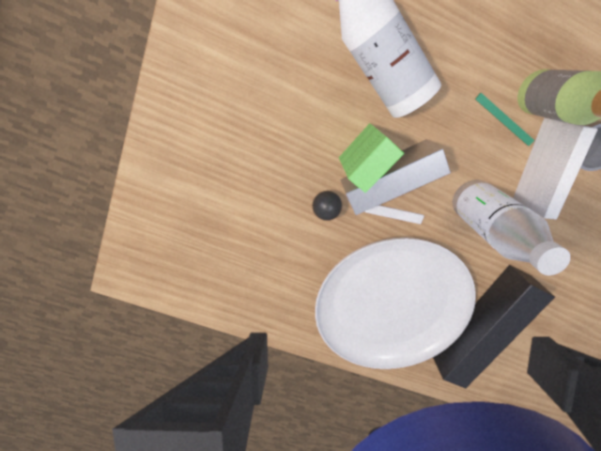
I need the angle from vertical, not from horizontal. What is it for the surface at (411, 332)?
90 degrees
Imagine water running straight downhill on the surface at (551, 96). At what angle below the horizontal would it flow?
90 degrees
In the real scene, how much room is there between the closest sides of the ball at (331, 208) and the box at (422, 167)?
0.9 centimeters
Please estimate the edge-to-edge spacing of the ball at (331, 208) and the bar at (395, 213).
3.9 centimeters
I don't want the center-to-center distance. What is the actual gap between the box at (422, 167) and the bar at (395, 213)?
1.6 centimeters
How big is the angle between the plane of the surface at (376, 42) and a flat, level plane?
18 degrees
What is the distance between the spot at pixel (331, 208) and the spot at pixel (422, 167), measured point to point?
11.7 centimeters
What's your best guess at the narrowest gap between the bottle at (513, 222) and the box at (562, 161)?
2.7 centimeters
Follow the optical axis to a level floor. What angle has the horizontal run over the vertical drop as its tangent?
25 degrees
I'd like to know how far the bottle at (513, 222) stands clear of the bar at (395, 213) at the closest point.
4.1 centimeters
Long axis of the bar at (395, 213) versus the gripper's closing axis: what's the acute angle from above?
14 degrees
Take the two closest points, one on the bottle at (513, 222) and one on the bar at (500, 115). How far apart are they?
6.4 centimeters
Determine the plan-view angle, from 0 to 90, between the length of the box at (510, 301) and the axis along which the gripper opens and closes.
62 degrees
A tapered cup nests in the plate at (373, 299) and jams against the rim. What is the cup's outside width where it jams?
23.5 centimeters
